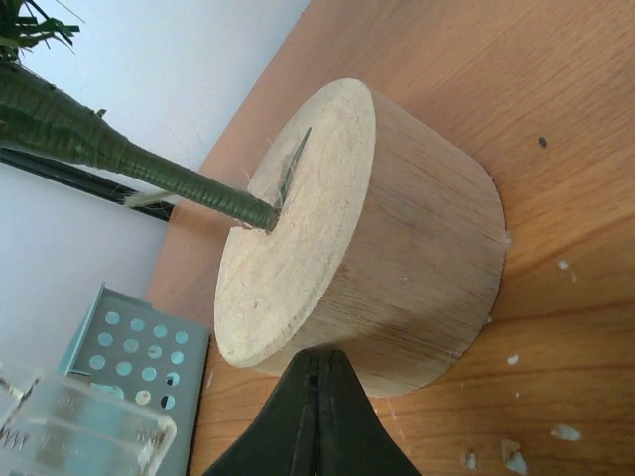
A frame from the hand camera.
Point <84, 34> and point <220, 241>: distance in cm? about 35.3 centimeters
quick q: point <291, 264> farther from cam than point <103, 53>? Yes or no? no
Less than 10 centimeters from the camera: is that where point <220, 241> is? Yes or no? no
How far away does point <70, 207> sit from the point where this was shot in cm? about 71.9 centimeters
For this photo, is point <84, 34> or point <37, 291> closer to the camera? point <84, 34>
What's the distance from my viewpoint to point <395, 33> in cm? about 21.3 centimeters
